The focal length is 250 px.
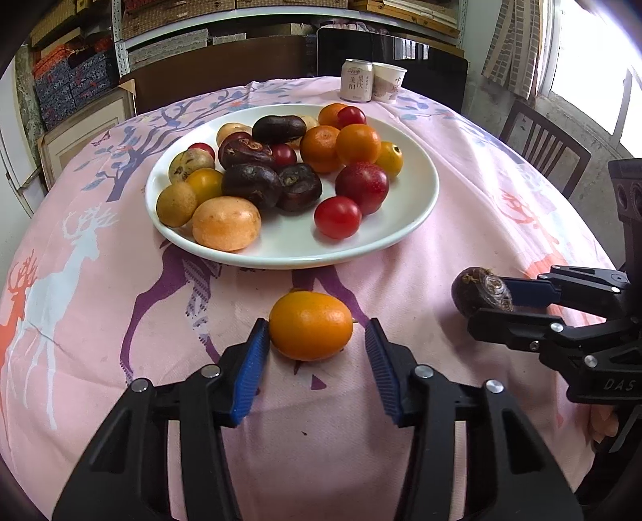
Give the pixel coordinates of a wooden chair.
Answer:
[541,148]

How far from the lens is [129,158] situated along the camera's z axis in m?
0.272

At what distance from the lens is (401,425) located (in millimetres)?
63

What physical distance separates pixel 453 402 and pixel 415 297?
0.094 metres

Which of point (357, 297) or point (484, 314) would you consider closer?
point (484, 314)

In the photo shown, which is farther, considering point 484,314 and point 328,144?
point 328,144

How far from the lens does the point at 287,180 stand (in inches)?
6.89

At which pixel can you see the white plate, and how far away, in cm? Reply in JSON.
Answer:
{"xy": [417, 216], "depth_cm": 14.8}

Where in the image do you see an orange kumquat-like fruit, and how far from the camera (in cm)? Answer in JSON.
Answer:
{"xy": [311, 325], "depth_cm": 10.6}

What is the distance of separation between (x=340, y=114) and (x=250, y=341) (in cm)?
22.0

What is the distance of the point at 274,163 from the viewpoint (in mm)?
166

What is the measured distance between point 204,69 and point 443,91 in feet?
4.276

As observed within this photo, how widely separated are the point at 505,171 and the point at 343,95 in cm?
33.7

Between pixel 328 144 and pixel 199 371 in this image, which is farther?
pixel 328 144

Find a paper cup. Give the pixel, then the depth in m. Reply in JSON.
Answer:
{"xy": [388, 87], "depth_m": 0.390}

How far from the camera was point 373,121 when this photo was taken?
9.89 inches

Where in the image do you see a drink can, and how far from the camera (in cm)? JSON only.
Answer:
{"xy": [356, 85], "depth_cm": 38.0}

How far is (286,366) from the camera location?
0.398 ft

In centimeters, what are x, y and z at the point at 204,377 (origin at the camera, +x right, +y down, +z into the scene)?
(-3.9, 3.9, 7.2)

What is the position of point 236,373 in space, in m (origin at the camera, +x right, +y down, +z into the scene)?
(-0.029, 0.039, 0.078)

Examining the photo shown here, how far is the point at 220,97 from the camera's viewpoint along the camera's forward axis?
1.364 feet

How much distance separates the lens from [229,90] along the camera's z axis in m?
0.437
